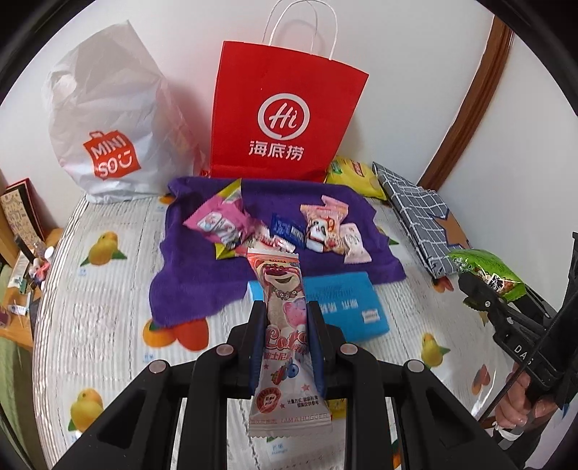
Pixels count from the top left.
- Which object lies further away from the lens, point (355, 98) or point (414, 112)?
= point (414, 112)
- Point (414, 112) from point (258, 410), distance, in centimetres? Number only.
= 68
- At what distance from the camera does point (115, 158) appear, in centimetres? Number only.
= 25
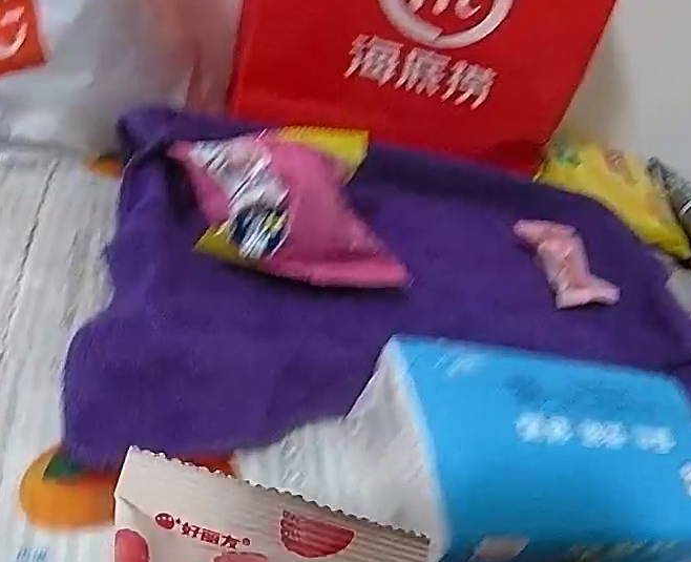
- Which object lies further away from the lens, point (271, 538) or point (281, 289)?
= point (281, 289)
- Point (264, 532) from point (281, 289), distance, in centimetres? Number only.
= 22
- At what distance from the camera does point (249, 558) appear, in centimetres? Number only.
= 10
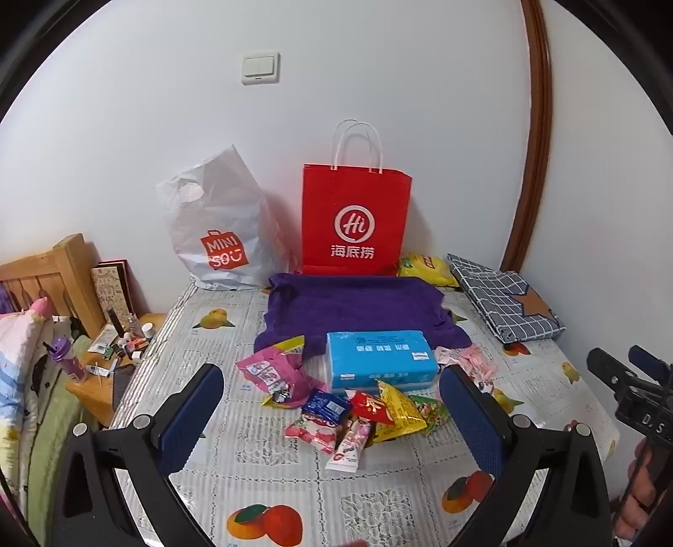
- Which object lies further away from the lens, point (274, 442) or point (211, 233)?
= point (211, 233)
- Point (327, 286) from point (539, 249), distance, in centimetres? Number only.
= 67
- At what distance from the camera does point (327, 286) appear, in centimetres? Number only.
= 59
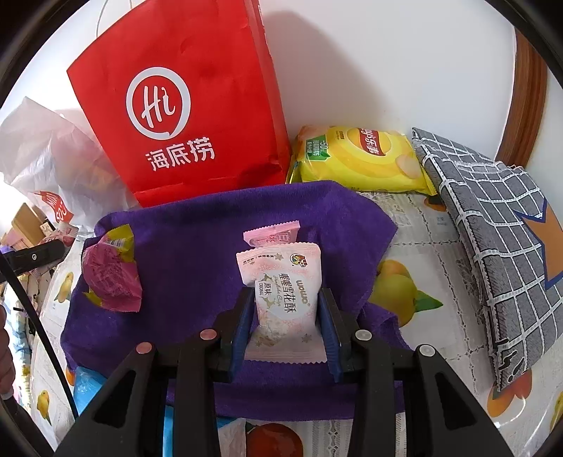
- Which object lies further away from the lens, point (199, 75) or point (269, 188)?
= point (269, 188)
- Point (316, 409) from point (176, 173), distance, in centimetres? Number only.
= 27
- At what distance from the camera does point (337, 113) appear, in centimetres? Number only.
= 28
